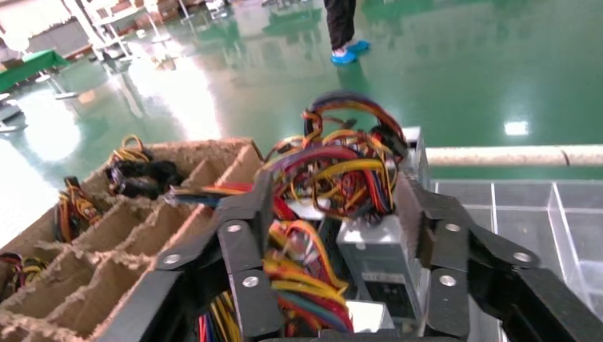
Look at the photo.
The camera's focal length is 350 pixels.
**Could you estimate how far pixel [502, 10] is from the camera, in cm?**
Close to 351.4 cm.

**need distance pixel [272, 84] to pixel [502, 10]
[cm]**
Around 249.5 cm.

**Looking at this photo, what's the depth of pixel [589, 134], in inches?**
70.4 in or so.

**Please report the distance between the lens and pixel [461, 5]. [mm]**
Maybe 3940 mm.

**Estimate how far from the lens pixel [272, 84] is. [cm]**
Pixel [272, 84] sits about 336.7 cm away.

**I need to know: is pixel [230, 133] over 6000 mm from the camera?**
No.

